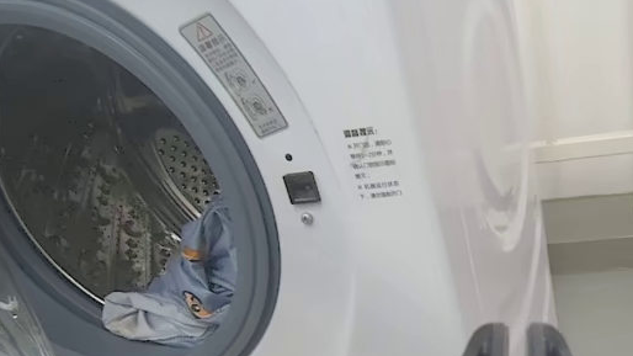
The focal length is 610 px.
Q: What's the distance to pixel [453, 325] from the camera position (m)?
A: around 0.404m
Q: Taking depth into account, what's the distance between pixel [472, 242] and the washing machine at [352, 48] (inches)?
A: around 6.7in
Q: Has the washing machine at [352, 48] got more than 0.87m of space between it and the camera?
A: no
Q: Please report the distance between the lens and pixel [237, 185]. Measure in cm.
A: around 45.7cm
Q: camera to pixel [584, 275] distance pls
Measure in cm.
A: around 114.0cm
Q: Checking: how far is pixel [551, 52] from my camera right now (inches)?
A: around 51.5in
